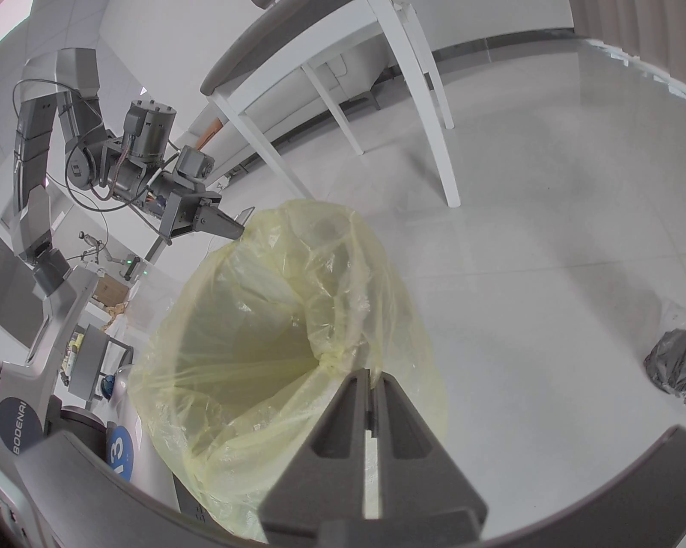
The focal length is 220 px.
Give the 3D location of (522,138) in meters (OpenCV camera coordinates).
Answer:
(0.441, -0.335, 0.383)

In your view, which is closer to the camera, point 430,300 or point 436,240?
point 430,300

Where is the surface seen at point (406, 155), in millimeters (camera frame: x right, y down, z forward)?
(188, -359, 598)

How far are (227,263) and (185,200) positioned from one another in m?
0.082

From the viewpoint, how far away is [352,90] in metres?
0.897

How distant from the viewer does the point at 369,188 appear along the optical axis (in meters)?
0.598

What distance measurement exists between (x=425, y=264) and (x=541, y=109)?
63.2 cm

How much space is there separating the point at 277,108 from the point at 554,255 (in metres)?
1.400

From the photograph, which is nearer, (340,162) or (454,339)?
(454,339)

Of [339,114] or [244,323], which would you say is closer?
[244,323]

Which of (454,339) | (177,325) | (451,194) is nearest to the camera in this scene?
(177,325)

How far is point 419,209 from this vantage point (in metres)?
0.453

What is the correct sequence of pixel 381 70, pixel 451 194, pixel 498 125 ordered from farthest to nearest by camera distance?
pixel 381 70, pixel 498 125, pixel 451 194

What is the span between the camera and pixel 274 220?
0.202m

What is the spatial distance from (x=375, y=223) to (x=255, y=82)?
38.0 cm

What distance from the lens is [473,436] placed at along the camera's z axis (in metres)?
0.207

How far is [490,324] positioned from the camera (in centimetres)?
26.5

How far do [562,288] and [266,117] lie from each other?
1515mm

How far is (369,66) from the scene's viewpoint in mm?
828

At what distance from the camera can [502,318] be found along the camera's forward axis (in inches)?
10.20

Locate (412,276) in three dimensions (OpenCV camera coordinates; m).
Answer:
(0.123, 0.005, 0.379)

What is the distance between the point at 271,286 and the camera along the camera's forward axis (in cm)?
23.2

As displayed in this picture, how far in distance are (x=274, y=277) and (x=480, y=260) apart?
30.9 centimetres
